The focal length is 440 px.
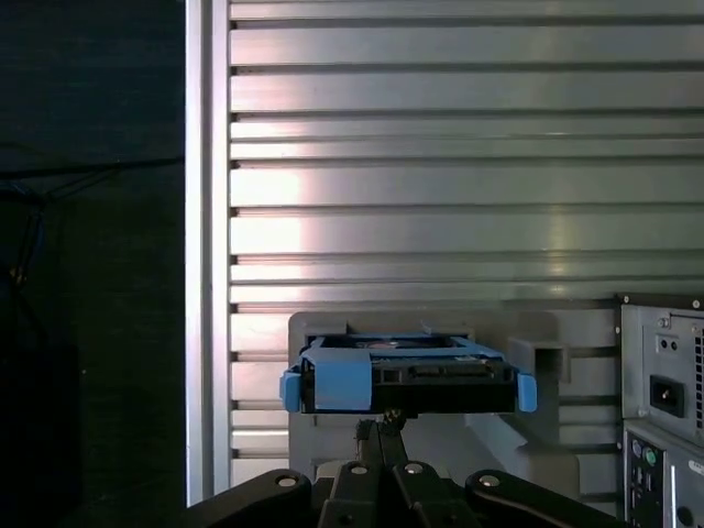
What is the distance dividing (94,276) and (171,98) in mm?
524

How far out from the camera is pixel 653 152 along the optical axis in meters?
0.360

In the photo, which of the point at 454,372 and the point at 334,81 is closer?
the point at 454,372

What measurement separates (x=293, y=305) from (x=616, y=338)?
26.7cm

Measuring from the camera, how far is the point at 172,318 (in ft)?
3.752

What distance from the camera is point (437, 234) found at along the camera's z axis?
0.358 meters

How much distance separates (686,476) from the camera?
279mm

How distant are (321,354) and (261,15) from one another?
0.300m

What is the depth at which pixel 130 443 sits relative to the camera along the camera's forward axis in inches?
44.68

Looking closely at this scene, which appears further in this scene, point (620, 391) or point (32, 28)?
point (32, 28)

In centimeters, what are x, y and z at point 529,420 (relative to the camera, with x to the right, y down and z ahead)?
(14.4, 12.3, 35.0)

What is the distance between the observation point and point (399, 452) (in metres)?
0.137

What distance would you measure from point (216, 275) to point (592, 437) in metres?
0.337

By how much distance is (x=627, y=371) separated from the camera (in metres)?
0.344

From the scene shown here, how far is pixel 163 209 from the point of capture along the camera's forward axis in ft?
3.788

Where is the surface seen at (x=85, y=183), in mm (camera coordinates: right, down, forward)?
(-705, -226, 1138)

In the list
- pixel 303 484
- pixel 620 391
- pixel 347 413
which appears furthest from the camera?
pixel 620 391

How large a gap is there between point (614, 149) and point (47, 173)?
1069 mm

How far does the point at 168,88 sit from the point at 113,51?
0.198 m

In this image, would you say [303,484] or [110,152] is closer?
[303,484]

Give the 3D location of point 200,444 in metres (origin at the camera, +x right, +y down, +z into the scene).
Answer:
(-0.124, 0.144, 0.353)

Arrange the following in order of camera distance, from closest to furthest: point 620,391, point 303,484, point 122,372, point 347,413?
point 303,484, point 347,413, point 620,391, point 122,372

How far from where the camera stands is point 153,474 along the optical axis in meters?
1.133
